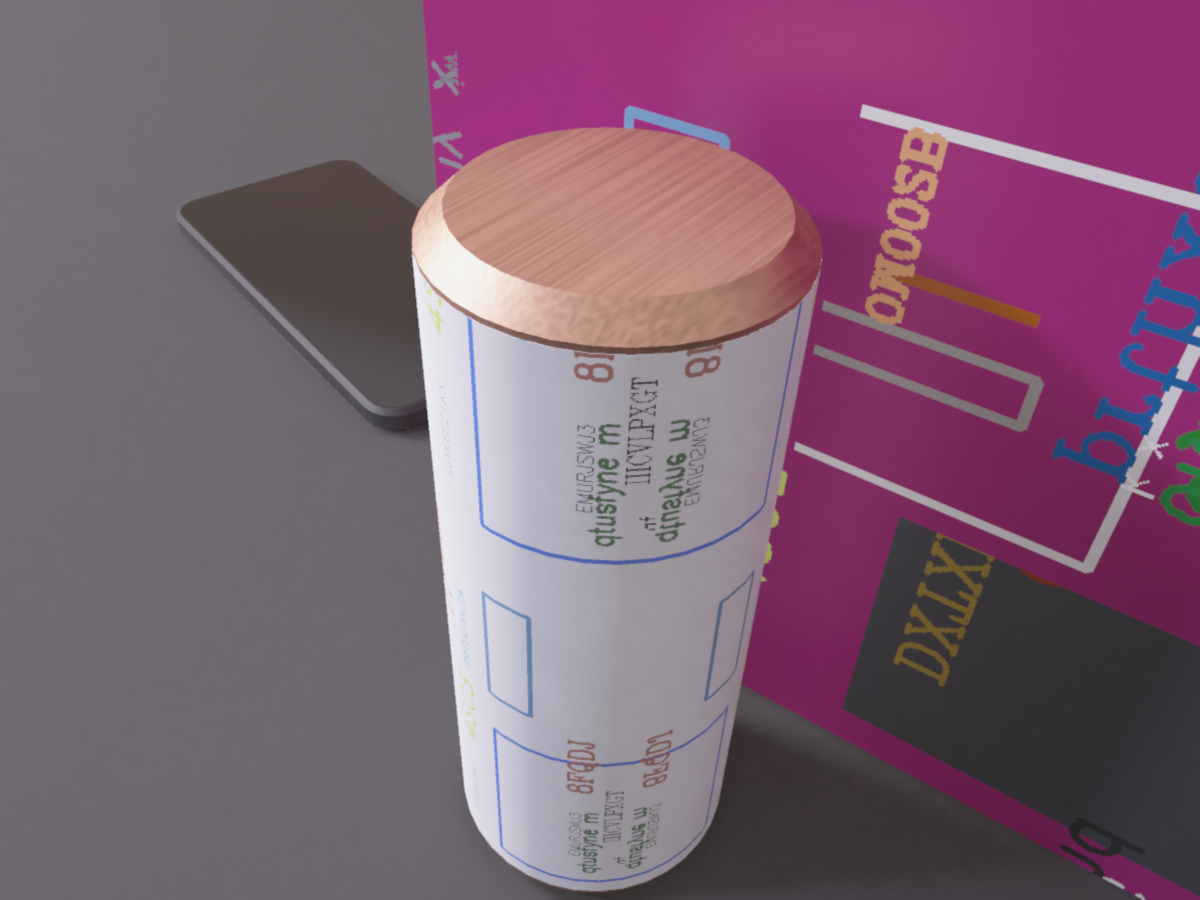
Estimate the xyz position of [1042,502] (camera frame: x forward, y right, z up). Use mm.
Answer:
(170, 71, -8)

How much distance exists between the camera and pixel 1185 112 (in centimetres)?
12.9

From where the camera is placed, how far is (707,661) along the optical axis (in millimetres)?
162

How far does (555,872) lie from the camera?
19.6 centimetres

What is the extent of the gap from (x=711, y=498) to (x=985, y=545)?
6.8 cm

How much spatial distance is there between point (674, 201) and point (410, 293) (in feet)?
0.738

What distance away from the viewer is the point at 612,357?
0.118m

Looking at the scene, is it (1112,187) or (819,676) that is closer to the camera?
(1112,187)

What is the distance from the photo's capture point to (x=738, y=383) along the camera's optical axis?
0.413 feet

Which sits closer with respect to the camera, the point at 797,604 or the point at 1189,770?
the point at 1189,770

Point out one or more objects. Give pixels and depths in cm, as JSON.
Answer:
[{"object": "phone", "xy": [327, 277], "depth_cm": 35.3}]

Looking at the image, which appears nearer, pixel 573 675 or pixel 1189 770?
pixel 573 675

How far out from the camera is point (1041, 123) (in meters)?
0.139

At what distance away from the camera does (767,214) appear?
13.3cm

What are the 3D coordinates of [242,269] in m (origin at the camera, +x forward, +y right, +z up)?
(0.356, -0.121, 0.061)

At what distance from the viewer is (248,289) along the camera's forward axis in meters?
0.349

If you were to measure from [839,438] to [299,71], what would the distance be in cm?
41.4

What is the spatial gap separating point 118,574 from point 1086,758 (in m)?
0.221
